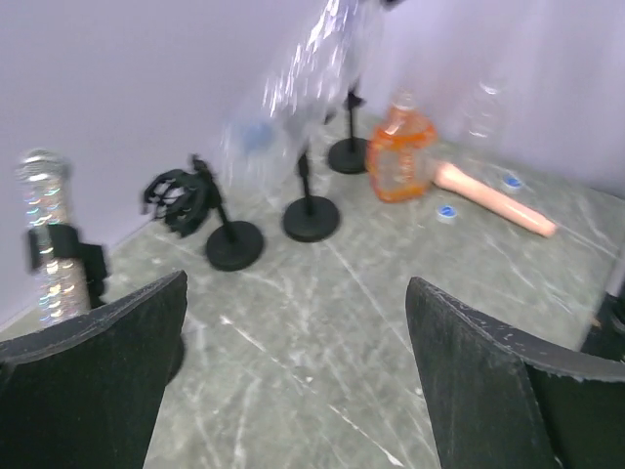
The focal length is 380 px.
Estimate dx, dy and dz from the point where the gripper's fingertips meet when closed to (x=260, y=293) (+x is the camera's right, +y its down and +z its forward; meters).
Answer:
(-0.076, 0.073, 0.466)

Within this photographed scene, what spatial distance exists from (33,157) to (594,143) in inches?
34.01

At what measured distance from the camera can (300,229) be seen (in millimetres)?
678

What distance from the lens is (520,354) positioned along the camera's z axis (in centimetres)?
7.5

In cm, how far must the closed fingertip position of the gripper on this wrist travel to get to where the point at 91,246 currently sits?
38.6

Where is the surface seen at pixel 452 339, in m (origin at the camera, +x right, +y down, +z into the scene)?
(0.037, 0.027, 0.099)

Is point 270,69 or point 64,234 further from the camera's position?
point 270,69

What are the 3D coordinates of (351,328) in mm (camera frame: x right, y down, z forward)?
(58, 133, 556)

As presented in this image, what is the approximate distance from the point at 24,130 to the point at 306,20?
23.90 inches

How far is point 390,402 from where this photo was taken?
481 mm

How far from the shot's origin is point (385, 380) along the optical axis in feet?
1.640

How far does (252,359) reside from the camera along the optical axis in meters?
0.541

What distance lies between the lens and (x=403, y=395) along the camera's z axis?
48.5 cm

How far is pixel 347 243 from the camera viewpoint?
2.184 feet

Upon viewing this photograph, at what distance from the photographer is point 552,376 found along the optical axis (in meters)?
0.058

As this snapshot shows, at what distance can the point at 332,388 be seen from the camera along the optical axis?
50.1 cm

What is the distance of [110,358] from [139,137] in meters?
0.684

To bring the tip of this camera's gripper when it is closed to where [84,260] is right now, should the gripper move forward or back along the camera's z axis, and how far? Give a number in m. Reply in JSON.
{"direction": "forward", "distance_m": 0.260}

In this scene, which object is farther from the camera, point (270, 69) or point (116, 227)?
point (270, 69)

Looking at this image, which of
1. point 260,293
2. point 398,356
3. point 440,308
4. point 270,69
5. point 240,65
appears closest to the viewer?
point 440,308

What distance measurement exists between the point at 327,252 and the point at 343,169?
21.5 cm

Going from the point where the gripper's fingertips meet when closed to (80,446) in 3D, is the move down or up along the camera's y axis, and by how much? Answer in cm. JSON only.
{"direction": "down", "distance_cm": 2.8}

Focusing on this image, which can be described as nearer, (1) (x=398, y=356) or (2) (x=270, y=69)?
(1) (x=398, y=356)

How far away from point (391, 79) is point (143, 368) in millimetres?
906

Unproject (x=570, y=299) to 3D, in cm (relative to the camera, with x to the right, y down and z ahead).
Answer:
(37.7, 9.1, 54.9)

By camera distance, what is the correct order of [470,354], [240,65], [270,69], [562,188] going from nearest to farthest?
[470,354] → [562,188] → [240,65] → [270,69]

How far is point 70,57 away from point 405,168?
54.5 centimetres
